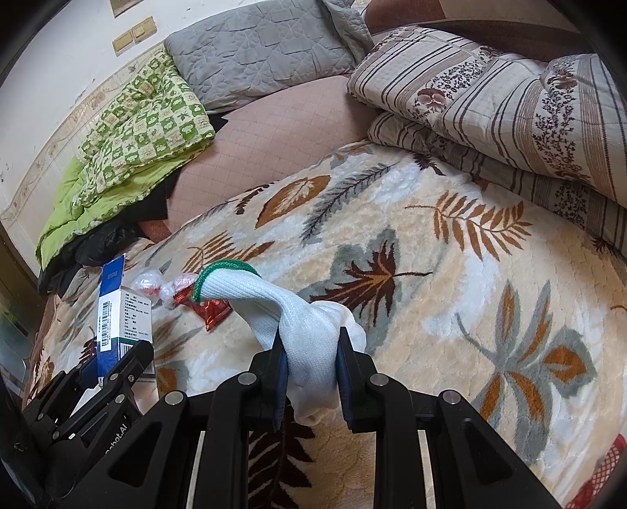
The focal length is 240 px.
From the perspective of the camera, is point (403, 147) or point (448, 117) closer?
point (448, 117)

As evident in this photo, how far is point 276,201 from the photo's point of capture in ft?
1.395

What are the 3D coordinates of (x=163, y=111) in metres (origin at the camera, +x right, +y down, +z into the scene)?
(-0.359, -0.393, 0.415)

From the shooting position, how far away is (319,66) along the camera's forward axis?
20.44 inches

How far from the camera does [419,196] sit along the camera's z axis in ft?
0.964

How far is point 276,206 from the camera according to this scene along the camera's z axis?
0.411m

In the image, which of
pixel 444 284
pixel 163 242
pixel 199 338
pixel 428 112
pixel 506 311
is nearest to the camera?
pixel 506 311

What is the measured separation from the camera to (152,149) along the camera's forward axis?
1.393ft

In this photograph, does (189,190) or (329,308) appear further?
(189,190)

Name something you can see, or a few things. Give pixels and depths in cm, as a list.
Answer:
- red foil wrapper (210, 311): 25.1 cm
- green cuff (230, 265): 12.0 cm

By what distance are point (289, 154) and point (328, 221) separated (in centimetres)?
29.8

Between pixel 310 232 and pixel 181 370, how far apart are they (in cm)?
23.6

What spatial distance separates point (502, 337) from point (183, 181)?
0.639 metres

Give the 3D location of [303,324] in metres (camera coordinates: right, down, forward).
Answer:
(-0.003, 0.024, 0.106)

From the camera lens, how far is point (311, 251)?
0.293 meters

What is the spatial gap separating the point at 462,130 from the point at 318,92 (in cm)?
41.0

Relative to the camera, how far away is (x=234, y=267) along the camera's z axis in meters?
0.121

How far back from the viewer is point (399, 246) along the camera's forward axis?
252mm
